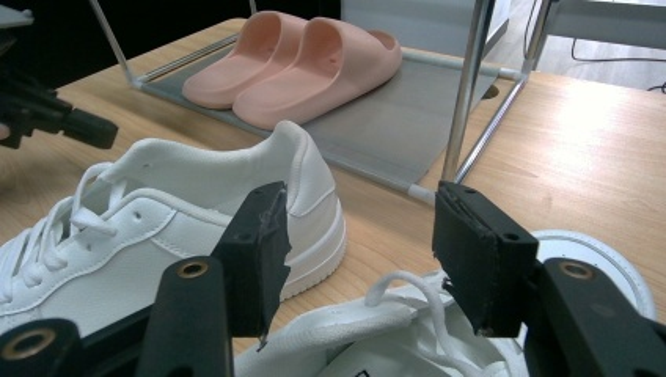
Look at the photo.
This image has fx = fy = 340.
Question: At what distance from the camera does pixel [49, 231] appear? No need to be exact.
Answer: ~19 cm

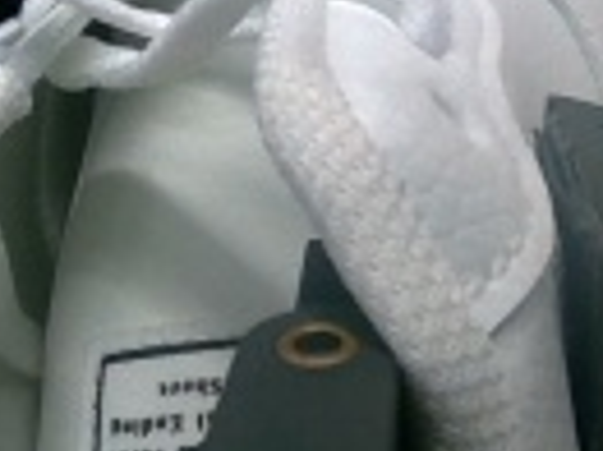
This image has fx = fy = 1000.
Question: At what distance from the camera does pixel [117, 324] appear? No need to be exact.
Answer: ~11 cm

